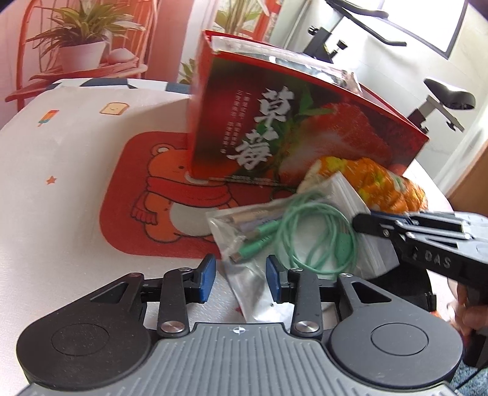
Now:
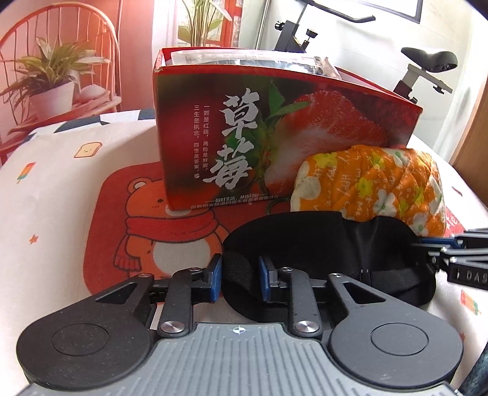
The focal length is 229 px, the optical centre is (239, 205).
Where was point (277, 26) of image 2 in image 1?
[310, 31]
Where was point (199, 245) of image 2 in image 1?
[212, 212]
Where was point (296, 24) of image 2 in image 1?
[329, 33]
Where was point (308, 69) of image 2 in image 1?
[334, 80]
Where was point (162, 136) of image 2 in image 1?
[203, 110]
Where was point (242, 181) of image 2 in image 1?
[260, 164]
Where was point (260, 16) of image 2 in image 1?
[295, 17]
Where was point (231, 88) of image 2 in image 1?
[272, 83]
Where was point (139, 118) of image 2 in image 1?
[166, 89]
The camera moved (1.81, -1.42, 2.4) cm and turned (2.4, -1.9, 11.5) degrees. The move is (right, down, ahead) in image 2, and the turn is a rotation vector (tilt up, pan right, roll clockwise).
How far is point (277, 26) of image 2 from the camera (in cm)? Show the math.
Match in image 1: (310, 31)
Lens distortion: too large to triangulate
Depth ≈ 84.5 cm
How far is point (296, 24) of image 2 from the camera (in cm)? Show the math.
Match in image 1: (329, 33)
Lens distortion: too large to triangulate
Depth ≈ 78.9 cm
